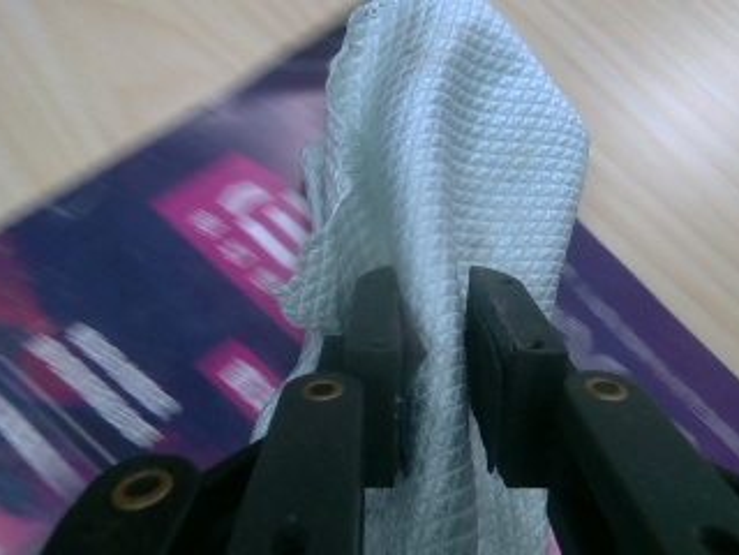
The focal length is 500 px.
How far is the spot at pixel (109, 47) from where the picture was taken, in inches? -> 5.8 in
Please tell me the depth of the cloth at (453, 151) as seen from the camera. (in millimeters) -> 108 mm
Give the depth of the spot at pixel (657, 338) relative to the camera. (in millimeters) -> 130 mm
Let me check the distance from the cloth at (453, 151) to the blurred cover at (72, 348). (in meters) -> 0.092 m
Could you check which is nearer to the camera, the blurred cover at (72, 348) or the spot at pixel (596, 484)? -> The spot at pixel (596, 484)
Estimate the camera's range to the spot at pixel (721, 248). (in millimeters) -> 143 mm
